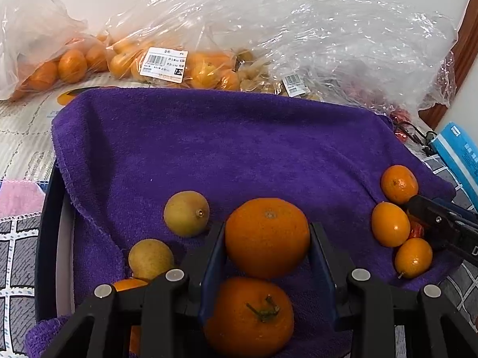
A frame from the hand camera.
Input: If the image were mirrored left-to-right, which side would the blue tissue pack be on relative to the large orange @ (268,231), right or left?
Output: left
Input: In image coordinates where x increases rightward, what sign, positive or negative, does the horizontal displacement from the large orange @ (268,231) to the blue tissue pack have?
Output: positive
Input: Suppose a cable pulls the smaller orange @ (390,223) and the large orange @ (268,231) toward the lens at the same speed. Does the smaller orange @ (390,223) arrive first?
Output: no
Input: For a person standing where the camera is and facing the same way, which hand, left or right, is farther from the smaller orange @ (390,223)?
Output: left
